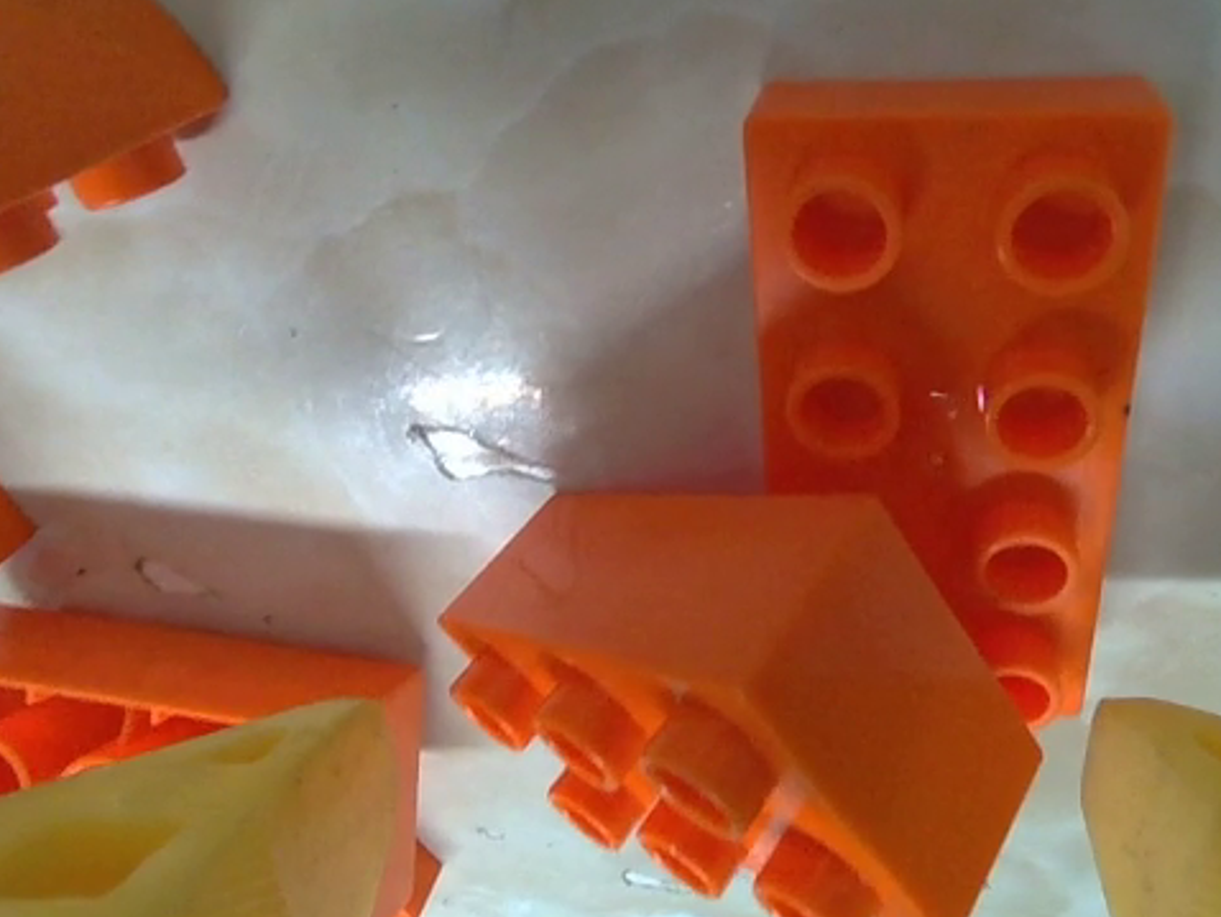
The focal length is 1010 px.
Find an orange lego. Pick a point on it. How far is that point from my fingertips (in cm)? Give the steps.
Where the fingertips would meet: pixel (740, 748), depth ≈ 9.3 cm
Orange lego: pixel (951, 231), depth ≈ 7.8 cm
Ahead = object depth - fingertip depth = 7.8 - 9.3 = -1.5 cm
Right of the fingertips ≈ 1.6 cm
Down from the fingertips ≈ -4.6 cm
Total distance = sqrt(ahead^2 + right^2 + down^2) = sqrt((-1.5)^2 + 1.6^2 + (-4.6)^2) = 5.1 cm
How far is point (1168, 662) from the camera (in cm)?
10.9
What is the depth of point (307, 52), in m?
0.091
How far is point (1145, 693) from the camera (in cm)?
11.2
